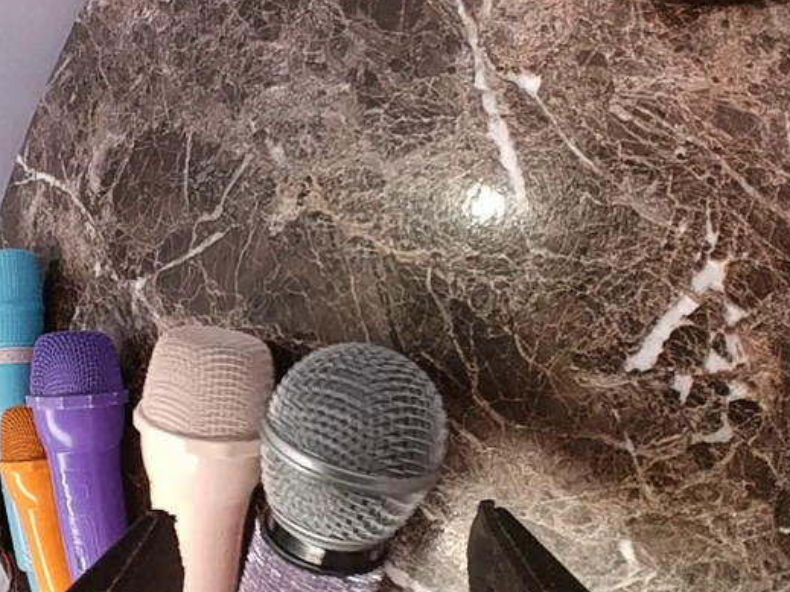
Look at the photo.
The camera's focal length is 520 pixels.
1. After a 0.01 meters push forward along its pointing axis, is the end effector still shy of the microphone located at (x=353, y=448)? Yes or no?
yes
